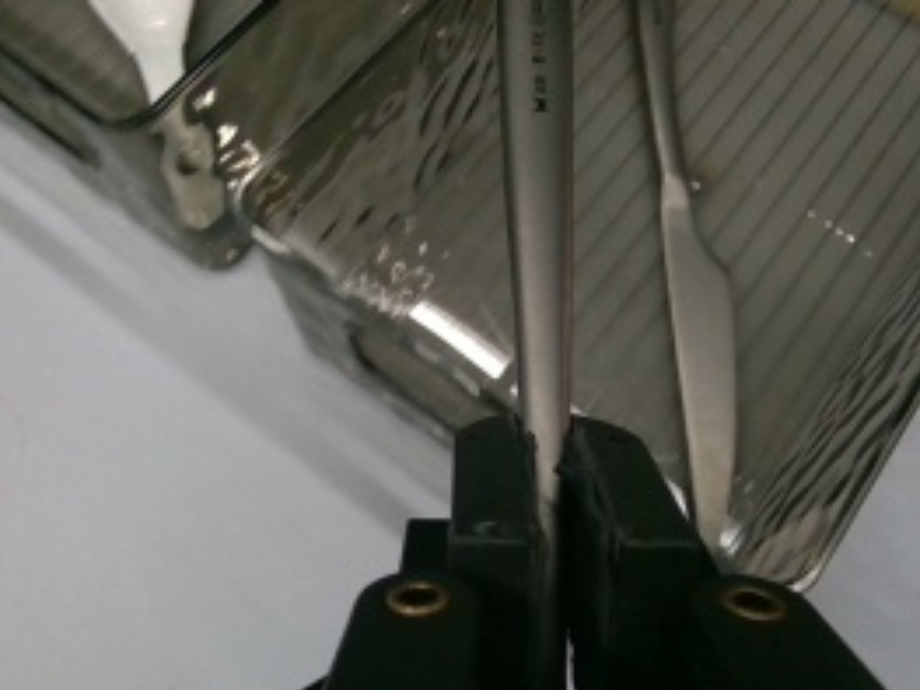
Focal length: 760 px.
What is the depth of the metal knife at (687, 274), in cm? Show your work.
Real size ~ 1.9 cm
Endpoints: (665, 277), (721, 270)
Apparent size = sqrt((721 - 665)**2 + (277 - 270)**2) = 56 px
Depth = focal length * real size / apparent size = 760 * 1.9 / 56 = 25.8 cm
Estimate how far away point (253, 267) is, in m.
0.256
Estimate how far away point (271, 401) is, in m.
0.242
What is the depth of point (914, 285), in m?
0.226
